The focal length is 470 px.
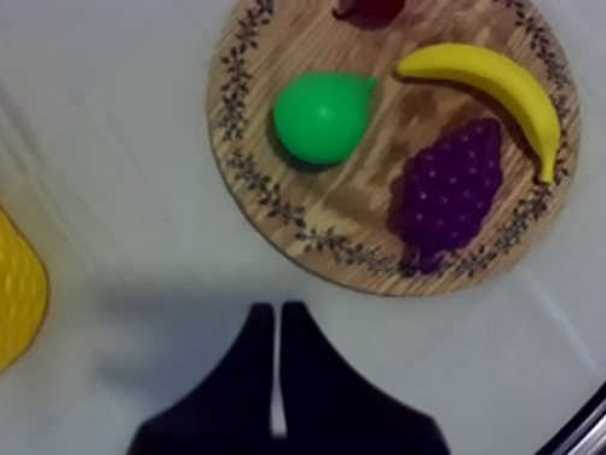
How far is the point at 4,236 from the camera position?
31.2 centimetres

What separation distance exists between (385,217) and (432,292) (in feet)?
0.234

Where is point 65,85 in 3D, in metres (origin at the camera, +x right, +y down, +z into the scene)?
(-0.226, -0.138, 0.393)

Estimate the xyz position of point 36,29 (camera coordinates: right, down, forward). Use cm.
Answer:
(-27.4, -20.9, 39.8)

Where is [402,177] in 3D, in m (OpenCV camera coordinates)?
(0.081, -0.041, 0.377)

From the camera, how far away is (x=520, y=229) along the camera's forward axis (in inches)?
14.25

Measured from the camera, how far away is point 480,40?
37.9 cm

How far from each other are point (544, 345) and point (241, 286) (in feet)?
0.889

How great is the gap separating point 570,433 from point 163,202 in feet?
1.407

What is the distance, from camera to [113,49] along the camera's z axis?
0.393 m

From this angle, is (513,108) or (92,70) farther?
(92,70)

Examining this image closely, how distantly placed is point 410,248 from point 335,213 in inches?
2.61

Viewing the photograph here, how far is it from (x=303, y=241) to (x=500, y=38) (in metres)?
0.260

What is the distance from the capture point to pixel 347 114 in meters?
0.326

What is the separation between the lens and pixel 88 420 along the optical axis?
374mm

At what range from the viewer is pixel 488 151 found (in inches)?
13.10

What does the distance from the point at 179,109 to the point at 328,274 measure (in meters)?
0.189

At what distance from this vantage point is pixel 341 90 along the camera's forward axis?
0.326 m

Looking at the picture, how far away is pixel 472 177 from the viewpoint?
32.3cm
